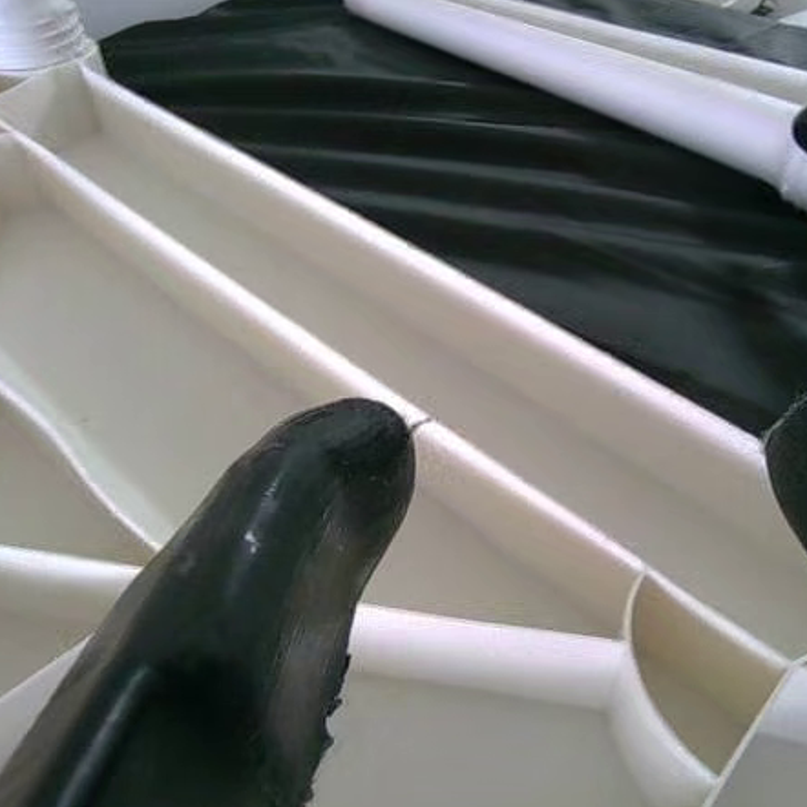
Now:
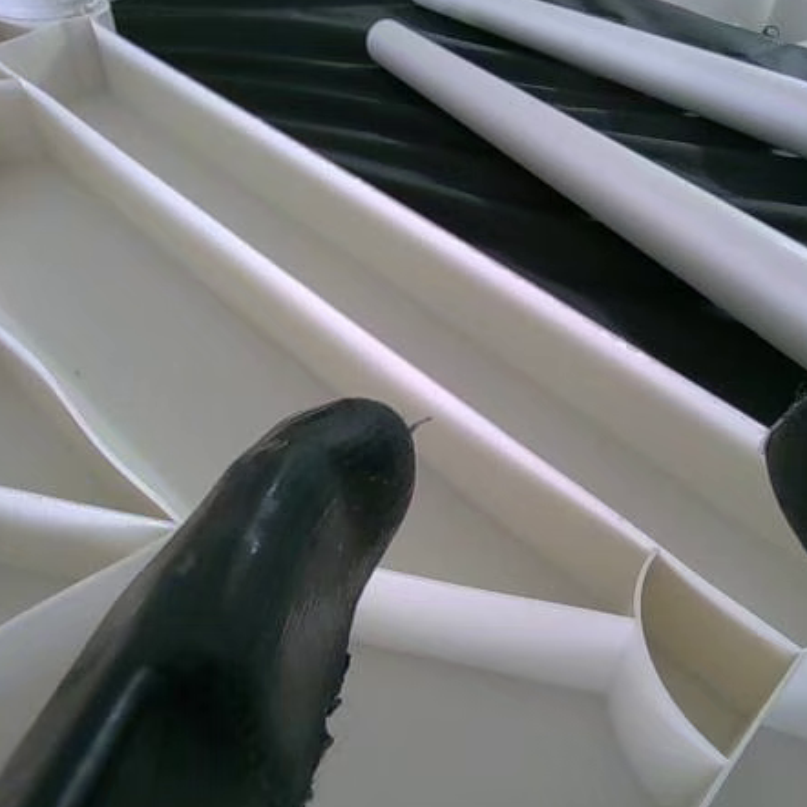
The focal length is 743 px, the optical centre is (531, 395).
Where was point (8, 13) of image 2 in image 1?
[0, 65]
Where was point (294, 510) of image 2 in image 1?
on the gripper
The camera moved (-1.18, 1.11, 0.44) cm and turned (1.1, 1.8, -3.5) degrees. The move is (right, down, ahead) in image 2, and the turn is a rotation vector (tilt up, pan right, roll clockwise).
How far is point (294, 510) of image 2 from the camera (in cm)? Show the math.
Match in image 1: it moves with the camera, so can't triangulate
Estimated depth ≈ 6.9 cm
